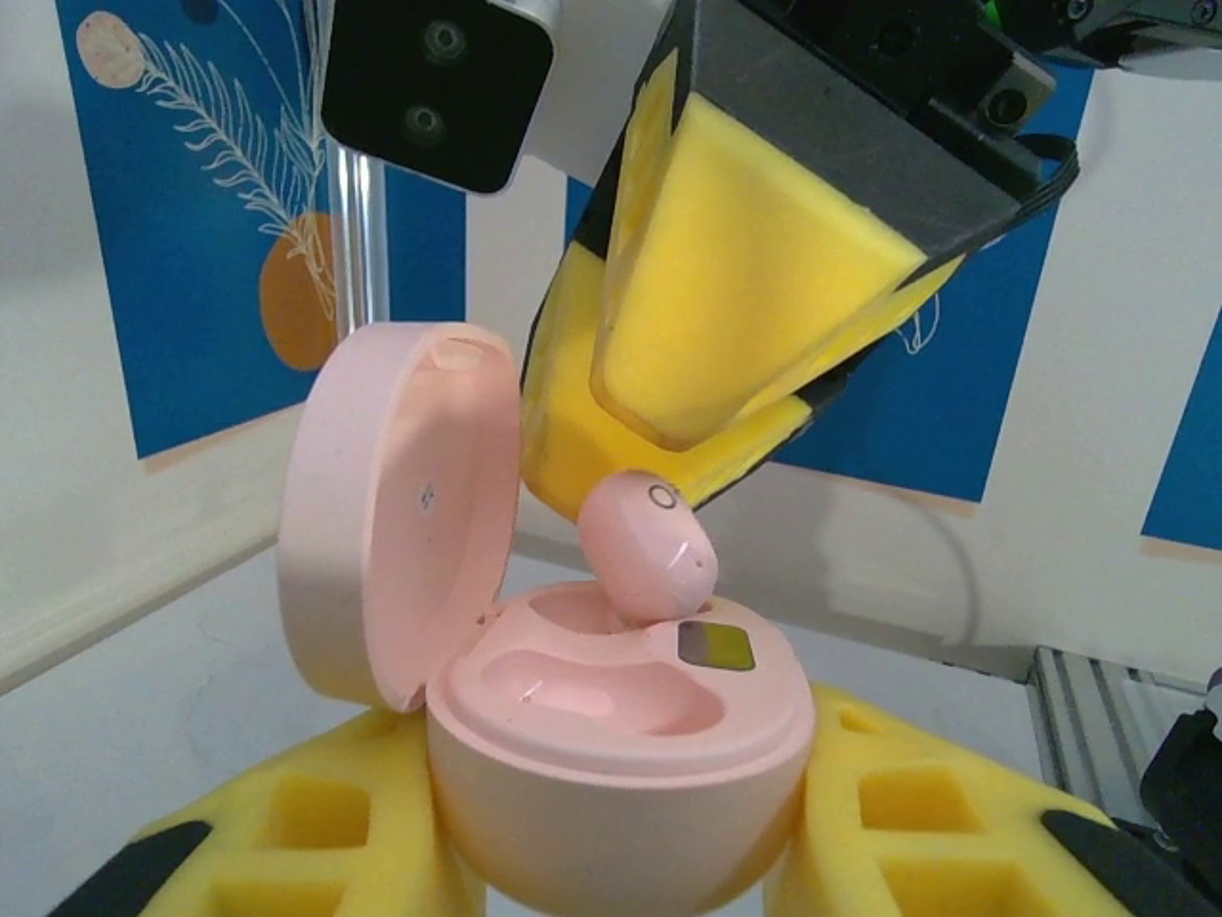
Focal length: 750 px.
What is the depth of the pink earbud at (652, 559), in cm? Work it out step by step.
True size ≈ 2.0 cm
Endpoints: (606, 478), (686, 617)
Size in pixels = sqrt((686 - 606)^2 + (617 - 478)^2) = 160 px
Distance = focal length * true size / size in pixels = 750 * 2.0 / 160 = 9.4 cm
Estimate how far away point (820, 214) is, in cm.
8.7
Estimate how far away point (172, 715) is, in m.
0.526
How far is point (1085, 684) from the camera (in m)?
0.630
